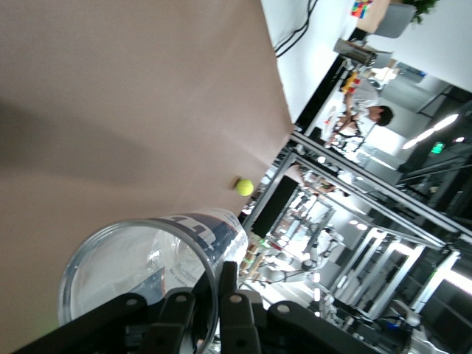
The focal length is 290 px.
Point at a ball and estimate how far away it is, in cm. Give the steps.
Location: (245, 187)
Opposite edges: (235, 187), (254, 187)
Span in pixels = 254 - 235 = 19 px
True span ≈ 7.2 cm
Distance from the camera = focal length * true span / span in pixels = 290 * 7.2 / 19 = 109.9 cm
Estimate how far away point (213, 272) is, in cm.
13.4
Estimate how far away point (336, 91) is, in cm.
205.6
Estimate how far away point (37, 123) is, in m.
0.31
